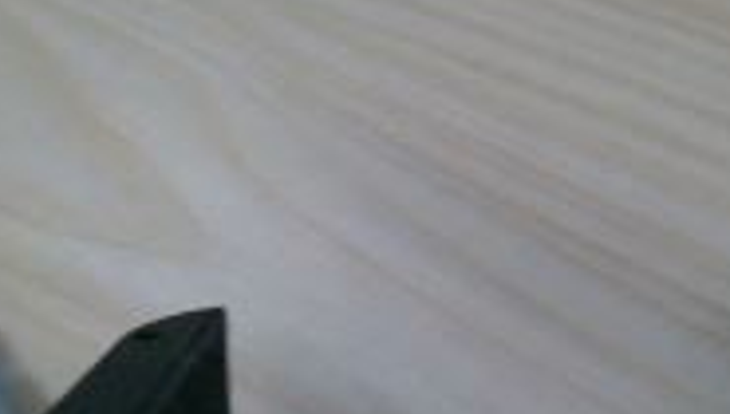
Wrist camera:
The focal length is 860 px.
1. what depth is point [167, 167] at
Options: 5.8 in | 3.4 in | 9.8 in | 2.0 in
5.8 in
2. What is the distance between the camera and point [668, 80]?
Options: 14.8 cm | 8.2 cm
14.8 cm
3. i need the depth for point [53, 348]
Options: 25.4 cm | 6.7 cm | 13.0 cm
13.0 cm
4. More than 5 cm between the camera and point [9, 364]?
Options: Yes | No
Yes
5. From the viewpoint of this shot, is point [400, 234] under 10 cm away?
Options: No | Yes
No
